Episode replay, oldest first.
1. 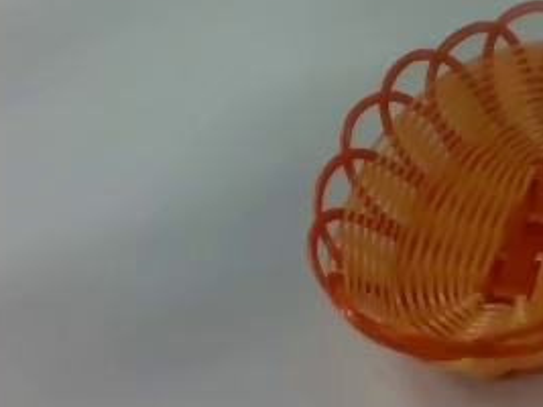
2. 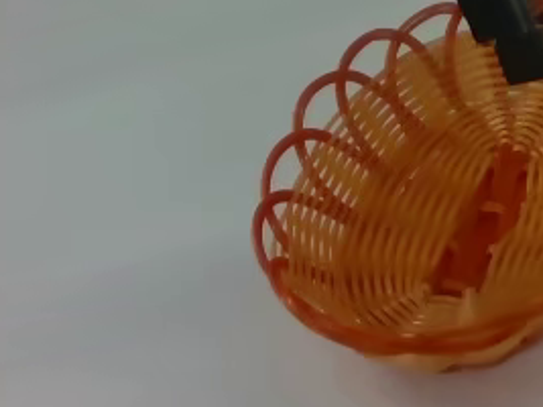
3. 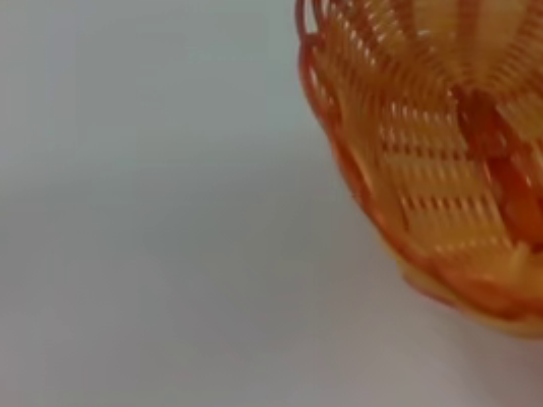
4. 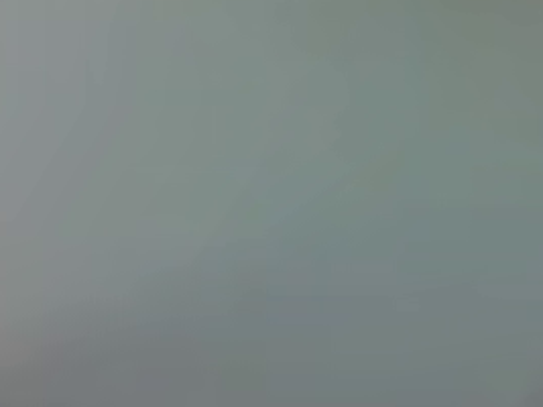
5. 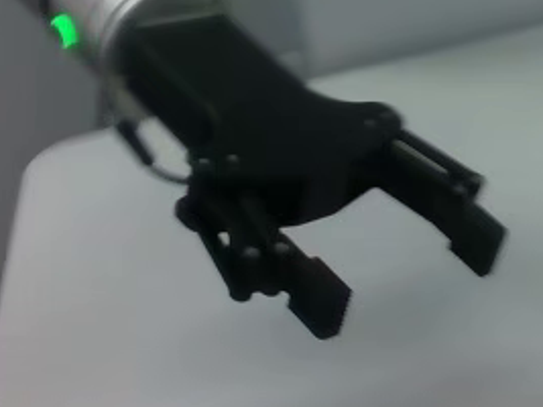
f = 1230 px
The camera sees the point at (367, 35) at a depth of 87.6 centimetres.
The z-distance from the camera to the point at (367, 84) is 84.9 centimetres.
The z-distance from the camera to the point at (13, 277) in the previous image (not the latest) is 29.0 centimetres.
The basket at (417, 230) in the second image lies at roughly 42.1 centimetres from the camera.
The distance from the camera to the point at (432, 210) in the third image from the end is 38.1 centimetres.
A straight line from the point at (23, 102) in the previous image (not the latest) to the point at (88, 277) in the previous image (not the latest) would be 4.6 centimetres long.
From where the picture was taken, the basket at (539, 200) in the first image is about 44.4 centimetres away.
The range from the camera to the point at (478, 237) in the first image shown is 43.7 centimetres.
